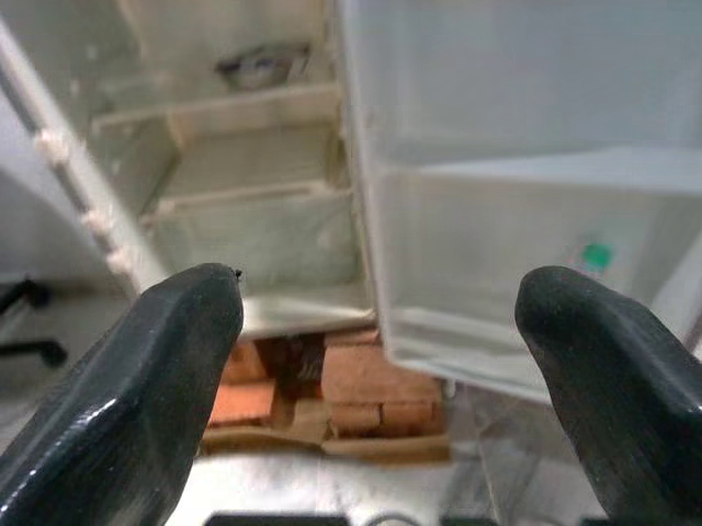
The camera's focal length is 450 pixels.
- range to the spot at pixel <566, 278>: 90 millimetres
- distance camera to the spot at pixel <589, 416>: 77 millimetres
- the spot at pixel <642, 270> range from camera: 488 millimetres
- depth at the spot at pixel <312, 225>: 843 millimetres
- the spot at pixel <430, 413> camera range: 854 millimetres
